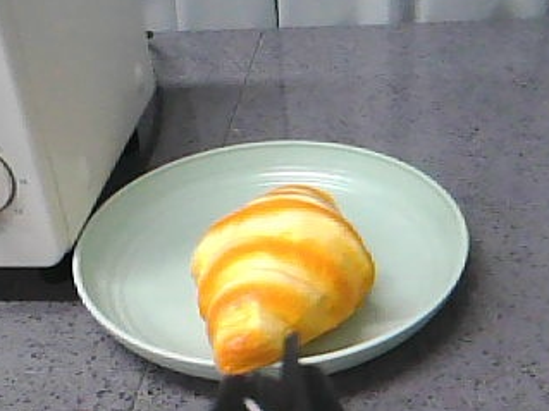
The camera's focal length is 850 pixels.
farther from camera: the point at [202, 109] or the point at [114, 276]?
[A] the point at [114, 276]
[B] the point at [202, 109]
[B] the point at [202, 109]
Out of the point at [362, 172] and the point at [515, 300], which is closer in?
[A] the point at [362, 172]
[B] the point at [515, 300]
[B] the point at [515, 300]
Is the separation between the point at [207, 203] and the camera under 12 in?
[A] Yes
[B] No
[B] No
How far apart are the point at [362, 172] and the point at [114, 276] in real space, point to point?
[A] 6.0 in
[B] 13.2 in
[A] 6.0 in
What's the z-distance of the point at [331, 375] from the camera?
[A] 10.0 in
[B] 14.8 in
[B] 14.8 in
